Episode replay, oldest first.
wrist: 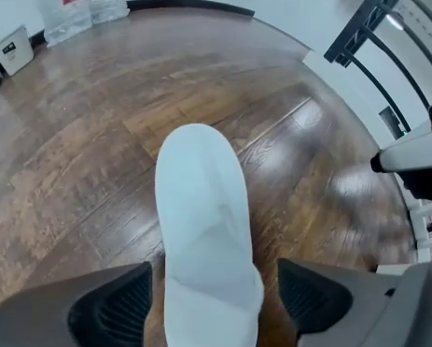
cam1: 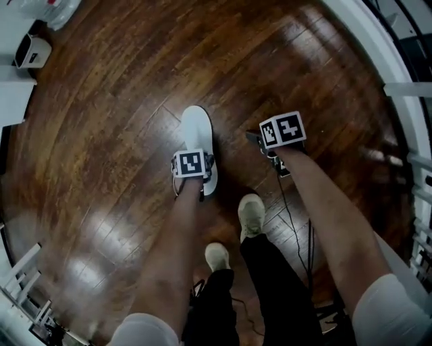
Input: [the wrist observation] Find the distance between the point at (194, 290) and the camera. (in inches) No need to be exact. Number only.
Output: 4
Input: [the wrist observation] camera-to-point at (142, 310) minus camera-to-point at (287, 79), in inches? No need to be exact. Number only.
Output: -16
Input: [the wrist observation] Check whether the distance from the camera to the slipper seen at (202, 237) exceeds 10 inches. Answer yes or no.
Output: no
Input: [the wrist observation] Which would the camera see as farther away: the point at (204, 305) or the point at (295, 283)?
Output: point at (204, 305)
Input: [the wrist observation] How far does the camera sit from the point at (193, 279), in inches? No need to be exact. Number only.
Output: 4
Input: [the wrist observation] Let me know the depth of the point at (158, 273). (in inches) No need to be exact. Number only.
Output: 4
